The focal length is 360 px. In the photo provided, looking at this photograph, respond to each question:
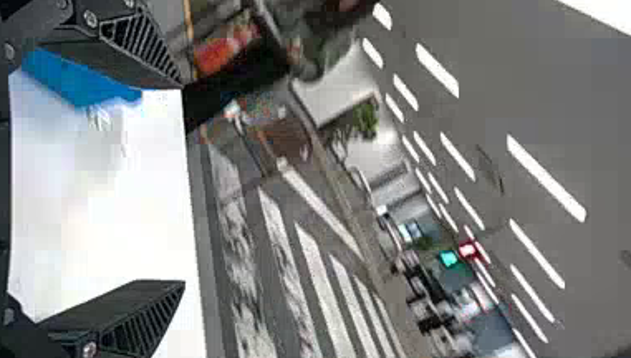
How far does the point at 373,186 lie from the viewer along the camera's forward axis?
7.279 m

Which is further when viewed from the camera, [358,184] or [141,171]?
[358,184]

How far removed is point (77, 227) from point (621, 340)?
5.268 meters

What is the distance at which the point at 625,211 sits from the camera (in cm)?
303.5

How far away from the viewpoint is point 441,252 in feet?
22.775

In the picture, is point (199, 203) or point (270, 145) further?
point (270, 145)

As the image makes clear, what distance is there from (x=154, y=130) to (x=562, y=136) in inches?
147.32

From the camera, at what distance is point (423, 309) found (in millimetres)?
6663

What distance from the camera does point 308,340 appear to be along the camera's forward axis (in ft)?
8.691

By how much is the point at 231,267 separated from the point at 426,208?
18.453 ft

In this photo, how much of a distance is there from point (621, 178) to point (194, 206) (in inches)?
130.40

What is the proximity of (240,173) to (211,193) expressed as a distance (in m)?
0.732

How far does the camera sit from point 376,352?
3998 millimetres

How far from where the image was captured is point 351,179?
23.828 feet

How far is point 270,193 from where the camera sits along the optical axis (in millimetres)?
3706

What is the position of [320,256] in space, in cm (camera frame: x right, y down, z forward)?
(5.4, 86.8, 404.9)

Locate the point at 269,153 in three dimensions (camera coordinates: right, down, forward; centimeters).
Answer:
(-36.1, -19.9, 279.6)

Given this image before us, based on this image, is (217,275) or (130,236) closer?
(130,236)

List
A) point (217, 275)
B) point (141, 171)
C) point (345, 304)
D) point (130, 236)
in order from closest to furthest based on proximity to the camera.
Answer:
point (130, 236) → point (141, 171) → point (217, 275) → point (345, 304)

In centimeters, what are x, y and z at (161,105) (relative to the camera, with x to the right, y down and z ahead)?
(-30.0, -14.4, 69.6)

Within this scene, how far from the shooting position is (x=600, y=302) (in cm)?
393.2

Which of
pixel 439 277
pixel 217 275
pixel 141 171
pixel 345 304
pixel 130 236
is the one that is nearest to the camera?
pixel 130 236

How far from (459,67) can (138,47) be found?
474.4cm
